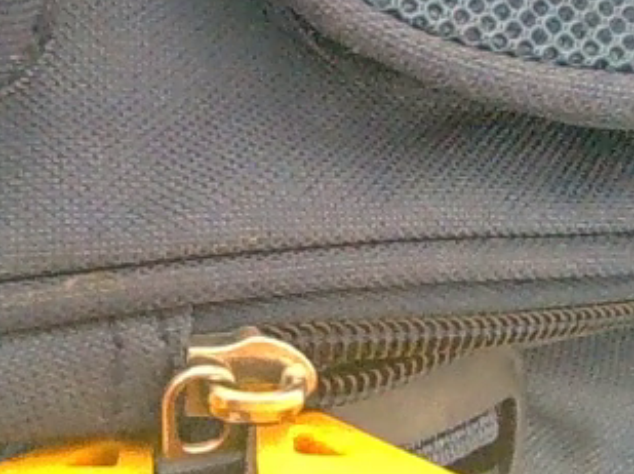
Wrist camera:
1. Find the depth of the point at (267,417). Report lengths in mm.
Around 81 mm.
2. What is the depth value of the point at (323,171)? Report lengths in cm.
Around 8.4 cm.
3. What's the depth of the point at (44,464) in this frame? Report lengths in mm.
Around 77 mm.
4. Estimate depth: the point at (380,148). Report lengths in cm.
Around 8.7 cm.
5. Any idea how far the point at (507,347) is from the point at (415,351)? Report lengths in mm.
Around 24 mm.
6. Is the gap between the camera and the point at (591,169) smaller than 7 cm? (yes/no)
No.
